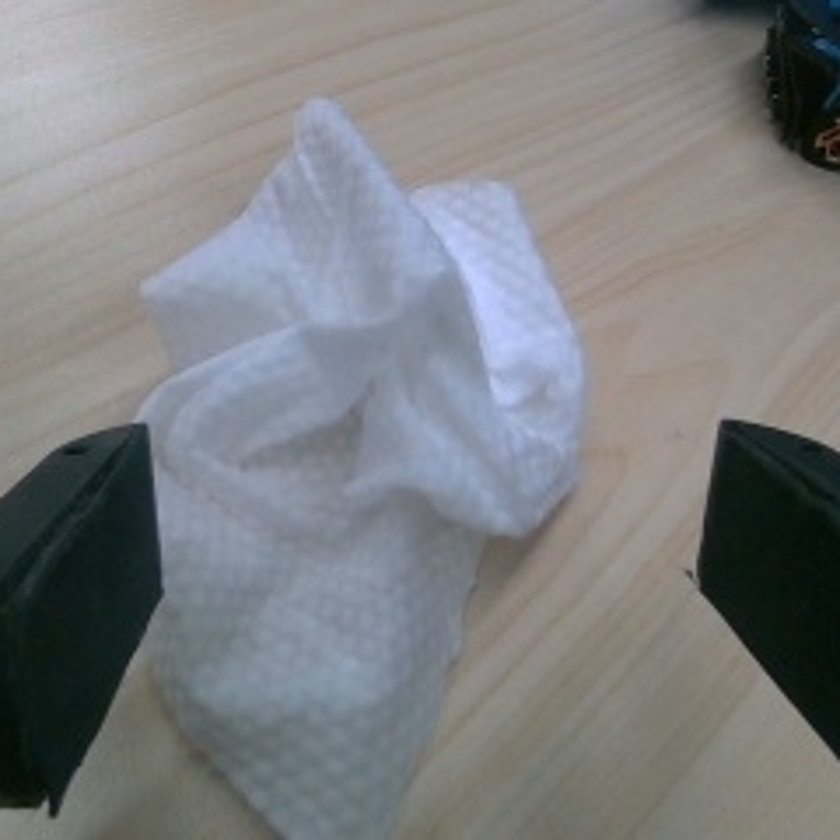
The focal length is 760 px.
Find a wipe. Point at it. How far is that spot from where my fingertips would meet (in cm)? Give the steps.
Where the fingertips would meet: pixel (422, 470), depth ≈ 11.4 cm
Wipe: pixel (365, 411), depth ≈ 12.7 cm
Forward = object depth - fingertip depth = 12.7 - 11.4 = 1.3 cm
Right of the fingertips ≈ -0.8 cm
Down from the fingertips ≈ -0.9 cm
Total distance = √(forward² + right² + down²) = √(1.3² + (-0.8)² + (-0.9)²) = 1.8 cm
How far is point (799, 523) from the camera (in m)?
0.081
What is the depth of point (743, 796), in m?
0.132
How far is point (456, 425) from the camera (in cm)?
12.2
